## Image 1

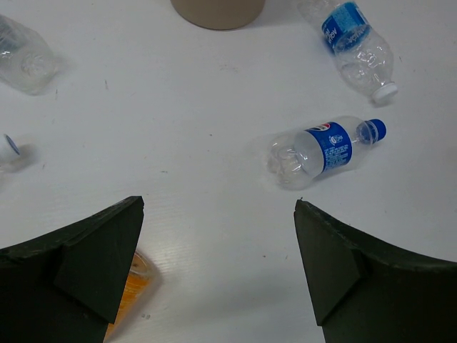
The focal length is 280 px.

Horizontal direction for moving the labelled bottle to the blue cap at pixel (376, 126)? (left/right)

right

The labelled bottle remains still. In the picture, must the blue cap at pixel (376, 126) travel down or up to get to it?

up

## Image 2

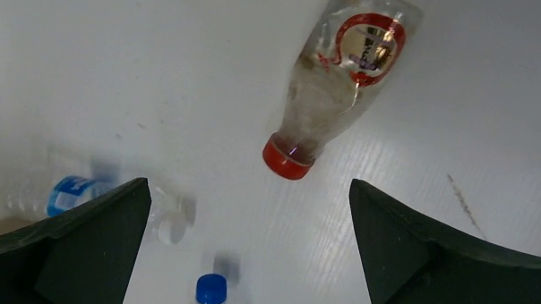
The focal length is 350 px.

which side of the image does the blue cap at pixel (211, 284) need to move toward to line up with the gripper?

right

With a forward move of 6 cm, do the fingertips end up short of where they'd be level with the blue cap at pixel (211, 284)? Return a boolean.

false

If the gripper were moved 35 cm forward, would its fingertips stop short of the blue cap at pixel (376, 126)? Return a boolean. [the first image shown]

false

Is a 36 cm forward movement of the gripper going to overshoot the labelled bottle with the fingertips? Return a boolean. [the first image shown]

true

